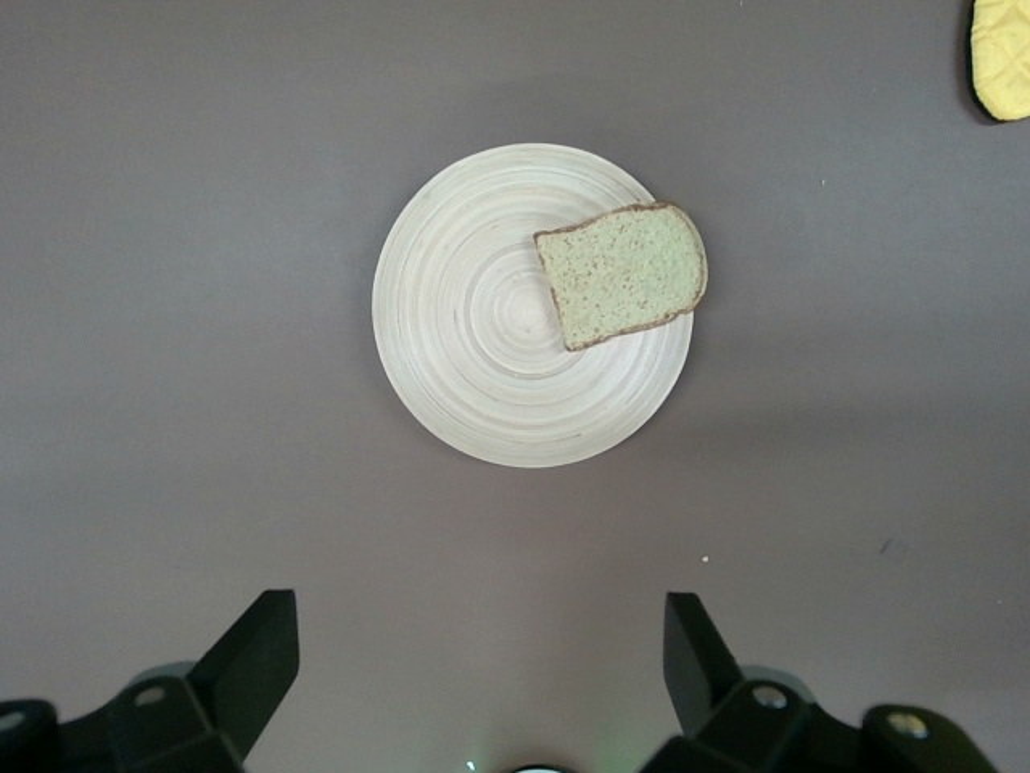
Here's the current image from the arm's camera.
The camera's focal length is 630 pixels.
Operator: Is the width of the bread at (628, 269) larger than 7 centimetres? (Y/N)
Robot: Y
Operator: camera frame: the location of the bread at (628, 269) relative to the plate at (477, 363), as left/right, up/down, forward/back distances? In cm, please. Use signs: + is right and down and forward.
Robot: (14.0, -8.2, -5.7)
